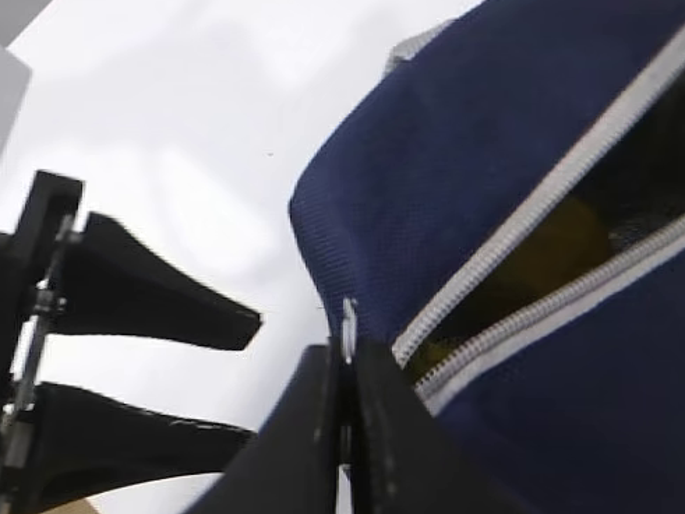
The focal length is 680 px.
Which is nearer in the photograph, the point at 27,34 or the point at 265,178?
the point at 265,178

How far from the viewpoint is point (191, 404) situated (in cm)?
43.0

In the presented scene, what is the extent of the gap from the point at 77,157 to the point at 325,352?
497mm

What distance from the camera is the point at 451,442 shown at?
8.6 centimetres

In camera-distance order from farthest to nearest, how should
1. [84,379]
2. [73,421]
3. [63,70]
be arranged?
[63,70]
[84,379]
[73,421]

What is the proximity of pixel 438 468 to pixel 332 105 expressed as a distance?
43.6cm

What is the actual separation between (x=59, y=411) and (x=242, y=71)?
383 mm

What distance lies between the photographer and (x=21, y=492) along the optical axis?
0.200 meters

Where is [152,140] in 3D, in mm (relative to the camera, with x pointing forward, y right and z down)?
(534, -148, -91)

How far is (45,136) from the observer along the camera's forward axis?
573mm

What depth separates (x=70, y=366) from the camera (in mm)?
470

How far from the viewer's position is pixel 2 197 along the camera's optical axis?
0.557 metres

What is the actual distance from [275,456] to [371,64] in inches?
17.61

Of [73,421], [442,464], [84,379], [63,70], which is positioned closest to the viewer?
[442,464]

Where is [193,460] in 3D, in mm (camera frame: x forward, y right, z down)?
(222, -48, 65)

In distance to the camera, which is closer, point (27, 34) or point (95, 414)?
point (95, 414)

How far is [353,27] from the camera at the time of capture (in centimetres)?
51.9

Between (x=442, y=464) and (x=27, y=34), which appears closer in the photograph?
(x=442, y=464)

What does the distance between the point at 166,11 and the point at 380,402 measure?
0.573 m

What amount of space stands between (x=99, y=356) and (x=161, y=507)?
0.113 m

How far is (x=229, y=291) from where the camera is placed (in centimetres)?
45.5

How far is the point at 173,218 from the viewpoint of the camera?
0.495 metres

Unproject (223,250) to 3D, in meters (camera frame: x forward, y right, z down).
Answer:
(0.470, -0.081, -0.004)
